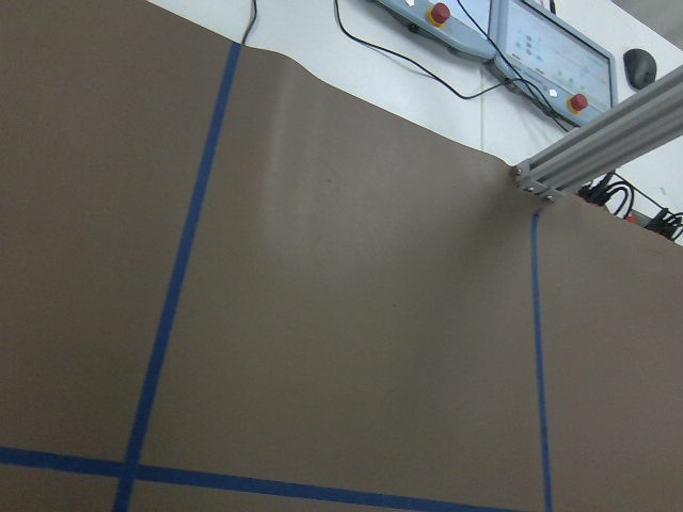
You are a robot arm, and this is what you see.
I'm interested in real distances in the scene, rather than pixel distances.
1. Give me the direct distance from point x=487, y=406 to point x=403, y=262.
Roughly 6.6 inches.
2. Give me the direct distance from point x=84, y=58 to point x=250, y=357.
Roughly 11.5 inches.
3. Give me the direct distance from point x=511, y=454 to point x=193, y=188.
Roughly 15.8 inches.
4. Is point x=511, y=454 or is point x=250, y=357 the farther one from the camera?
Point x=511, y=454 sits farther back.
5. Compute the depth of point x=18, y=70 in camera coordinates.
It's roughly 15.5 inches from the lens.
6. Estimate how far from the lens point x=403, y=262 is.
Approximately 20.1 inches.
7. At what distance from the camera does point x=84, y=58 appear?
Close to 16.6 inches.
